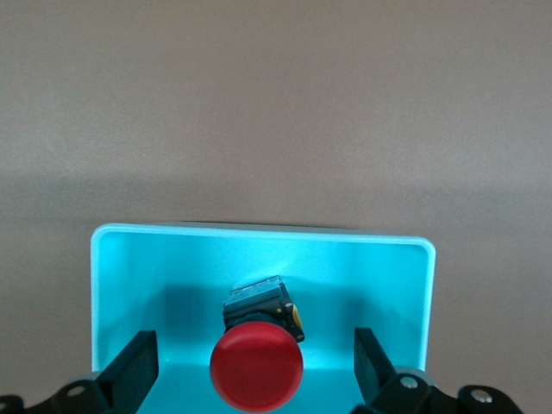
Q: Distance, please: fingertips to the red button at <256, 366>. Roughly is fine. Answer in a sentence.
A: Distance from the claw tips to the red button at <256, 366> is estimated at 3 cm.
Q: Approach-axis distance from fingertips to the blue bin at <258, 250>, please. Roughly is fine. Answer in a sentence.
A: Depth-wise, along the approach, the blue bin at <258, 250> lies in front of the fingers by 5 cm.
